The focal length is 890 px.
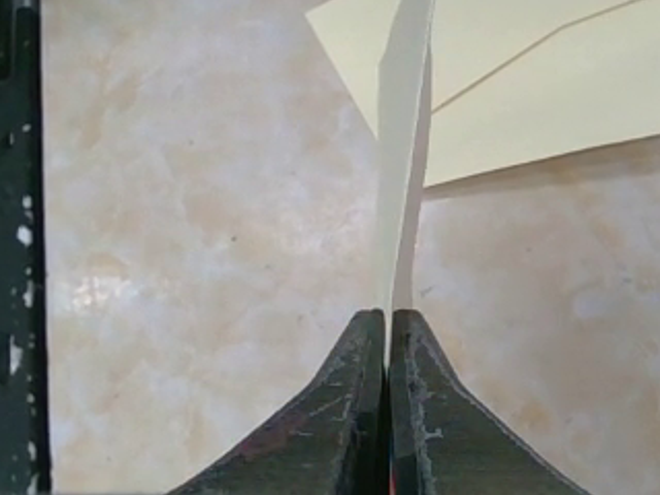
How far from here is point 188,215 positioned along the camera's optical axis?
0.443 m

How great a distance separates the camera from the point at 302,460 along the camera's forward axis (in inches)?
3.43

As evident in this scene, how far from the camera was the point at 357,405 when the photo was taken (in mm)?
102

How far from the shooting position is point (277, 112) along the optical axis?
1.497 ft

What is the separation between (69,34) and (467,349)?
28.7cm

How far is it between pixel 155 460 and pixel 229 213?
11.9 centimetres

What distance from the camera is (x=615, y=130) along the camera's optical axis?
1.339ft

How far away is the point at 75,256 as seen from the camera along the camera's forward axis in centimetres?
44.7

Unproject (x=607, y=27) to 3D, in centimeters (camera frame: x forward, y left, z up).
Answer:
(43.5, -14.1, 11.1)

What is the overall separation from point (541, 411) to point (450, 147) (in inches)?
5.25

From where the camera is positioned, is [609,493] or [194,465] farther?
[194,465]

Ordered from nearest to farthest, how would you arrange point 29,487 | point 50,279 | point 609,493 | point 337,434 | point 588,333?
point 337,434
point 609,493
point 588,333
point 29,487
point 50,279

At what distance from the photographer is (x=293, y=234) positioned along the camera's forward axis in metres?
0.427

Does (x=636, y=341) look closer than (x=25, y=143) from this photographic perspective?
Yes

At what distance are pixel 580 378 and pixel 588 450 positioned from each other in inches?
1.19

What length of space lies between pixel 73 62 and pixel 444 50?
0.203 metres

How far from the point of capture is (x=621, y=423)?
14.21 inches

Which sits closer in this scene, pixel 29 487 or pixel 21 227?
pixel 29 487

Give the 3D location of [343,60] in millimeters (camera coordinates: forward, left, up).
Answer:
(460, -8, 97)

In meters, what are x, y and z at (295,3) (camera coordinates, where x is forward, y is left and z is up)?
(0.482, 0.017, 0.133)

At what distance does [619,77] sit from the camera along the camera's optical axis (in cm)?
42.3

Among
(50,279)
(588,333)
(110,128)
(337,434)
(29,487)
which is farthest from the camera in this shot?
(110,128)

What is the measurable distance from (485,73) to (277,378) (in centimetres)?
18.0
